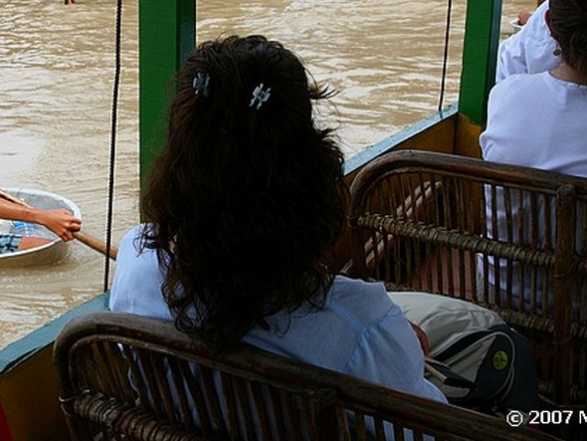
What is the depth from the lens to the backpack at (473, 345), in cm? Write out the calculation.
Edge pixels: (390, 291), (535, 407)
Physical span across the line of sight ≈ 29.8 cm
Span in pixels = √((535 − 390)² + (407 − 291)²) = 186 px
Focal length ≈ 1070 px
Distance = focal length × physical span ÷ span in pixels = 1070 × 29.8 ÷ 186 = 171.4 cm
